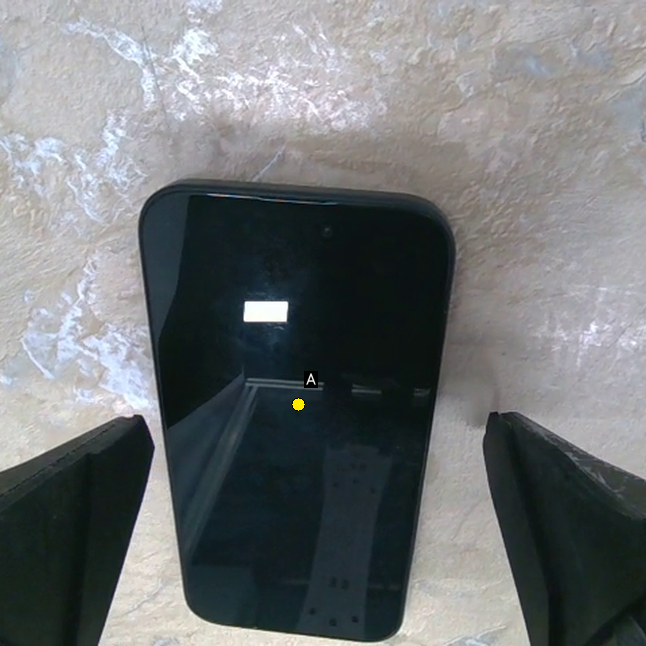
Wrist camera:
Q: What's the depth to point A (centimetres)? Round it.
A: 15
